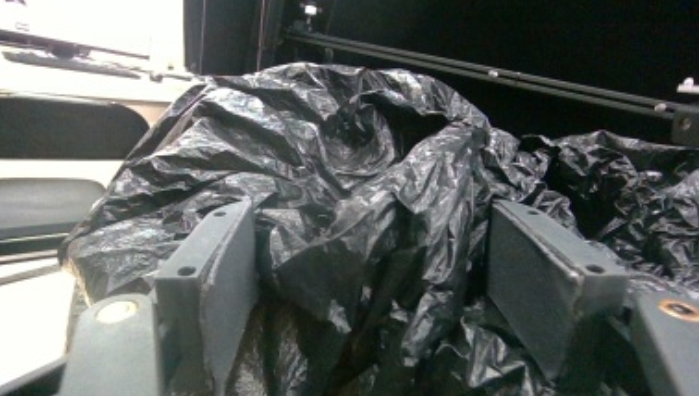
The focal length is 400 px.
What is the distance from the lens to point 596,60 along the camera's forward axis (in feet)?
3.599

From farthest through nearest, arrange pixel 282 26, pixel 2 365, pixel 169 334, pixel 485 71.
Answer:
pixel 282 26, pixel 485 71, pixel 2 365, pixel 169 334

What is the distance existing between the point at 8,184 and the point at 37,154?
0.352 meters

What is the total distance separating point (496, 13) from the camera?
122.5 centimetres

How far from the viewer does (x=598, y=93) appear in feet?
3.528

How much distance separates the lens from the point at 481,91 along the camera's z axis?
123.9cm

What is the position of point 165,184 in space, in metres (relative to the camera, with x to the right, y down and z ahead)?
(-0.062, -0.005, 0.132)

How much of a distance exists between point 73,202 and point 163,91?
711 mm

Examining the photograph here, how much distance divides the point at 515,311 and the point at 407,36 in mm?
1426

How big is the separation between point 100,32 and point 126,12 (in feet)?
0.541

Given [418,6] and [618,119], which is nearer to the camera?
[618,119]

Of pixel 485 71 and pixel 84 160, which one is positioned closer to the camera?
pixel 84 160

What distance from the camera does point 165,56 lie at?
2.026 m

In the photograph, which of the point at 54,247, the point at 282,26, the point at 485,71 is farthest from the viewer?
the point at 282,26

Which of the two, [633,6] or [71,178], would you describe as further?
[71,178]

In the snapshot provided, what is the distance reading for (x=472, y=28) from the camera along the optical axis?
1.265 metres

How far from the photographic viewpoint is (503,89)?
47.44 inches

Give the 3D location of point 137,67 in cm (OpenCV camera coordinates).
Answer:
(-98.7, -60.8, 183.2)

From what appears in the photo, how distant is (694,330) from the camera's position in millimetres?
61

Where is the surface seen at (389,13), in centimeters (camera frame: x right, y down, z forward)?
(13.8, -64.4, 141.8)

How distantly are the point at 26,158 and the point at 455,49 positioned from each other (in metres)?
1.231

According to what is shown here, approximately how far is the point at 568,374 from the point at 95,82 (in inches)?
68.59

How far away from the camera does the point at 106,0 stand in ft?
5.543
